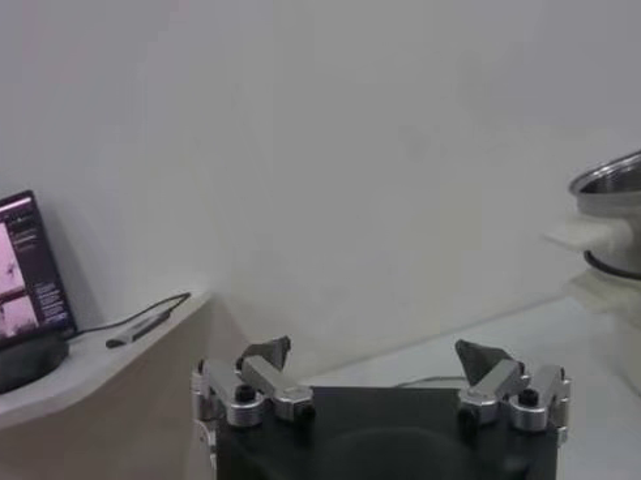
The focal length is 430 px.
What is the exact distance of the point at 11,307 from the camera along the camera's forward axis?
2.491 feet

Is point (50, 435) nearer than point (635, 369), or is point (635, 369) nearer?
point (635, 369)

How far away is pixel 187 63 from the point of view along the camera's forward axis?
2.291 ft

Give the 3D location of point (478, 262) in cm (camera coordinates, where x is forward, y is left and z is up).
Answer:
(70.2, -26.6, -3.8)

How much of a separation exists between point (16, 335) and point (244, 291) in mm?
385

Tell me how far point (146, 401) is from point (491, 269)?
65.7 cm

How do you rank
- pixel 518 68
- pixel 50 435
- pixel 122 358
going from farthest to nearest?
pixel 50 435 > pixel 518 68 > pixel 122 358

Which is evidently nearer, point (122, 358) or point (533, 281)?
point (122, 358)

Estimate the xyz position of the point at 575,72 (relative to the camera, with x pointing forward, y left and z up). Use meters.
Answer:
(0.637, -0.399, 0.263)

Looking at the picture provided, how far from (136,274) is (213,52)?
39.1cm

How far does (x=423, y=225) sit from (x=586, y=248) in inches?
14.48

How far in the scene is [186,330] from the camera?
773 mm

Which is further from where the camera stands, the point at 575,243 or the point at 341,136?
the point at 341,136

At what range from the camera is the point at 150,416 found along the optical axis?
0.81m

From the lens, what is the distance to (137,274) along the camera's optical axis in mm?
767

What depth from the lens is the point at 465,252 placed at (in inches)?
27.62

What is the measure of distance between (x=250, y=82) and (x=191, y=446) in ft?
2.15

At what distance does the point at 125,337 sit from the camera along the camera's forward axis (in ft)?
1.76

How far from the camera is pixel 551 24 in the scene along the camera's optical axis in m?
0.63

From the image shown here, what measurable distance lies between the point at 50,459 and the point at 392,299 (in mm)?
707

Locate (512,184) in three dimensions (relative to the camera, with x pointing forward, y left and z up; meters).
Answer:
(0.676, -0.314, 0.091)

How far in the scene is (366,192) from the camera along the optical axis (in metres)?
0.70

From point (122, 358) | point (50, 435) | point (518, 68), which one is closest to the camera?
point (122, 358)
